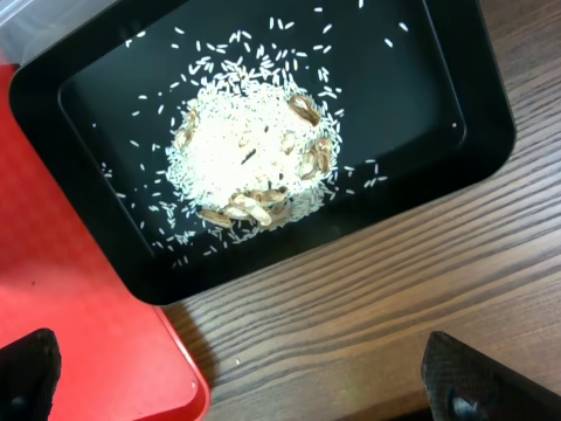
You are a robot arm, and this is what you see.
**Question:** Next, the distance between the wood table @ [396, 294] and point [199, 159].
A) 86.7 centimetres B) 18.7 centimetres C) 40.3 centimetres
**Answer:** B)

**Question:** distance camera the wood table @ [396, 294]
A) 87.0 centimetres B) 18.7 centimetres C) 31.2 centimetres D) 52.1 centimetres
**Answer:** C)

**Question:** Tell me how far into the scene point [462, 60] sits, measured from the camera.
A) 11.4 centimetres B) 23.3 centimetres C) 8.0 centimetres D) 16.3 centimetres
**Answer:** B)

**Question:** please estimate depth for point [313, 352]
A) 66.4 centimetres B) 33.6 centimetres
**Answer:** B)

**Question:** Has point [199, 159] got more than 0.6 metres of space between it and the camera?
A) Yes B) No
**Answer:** B)

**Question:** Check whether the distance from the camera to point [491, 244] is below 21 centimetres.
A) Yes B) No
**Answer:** B)

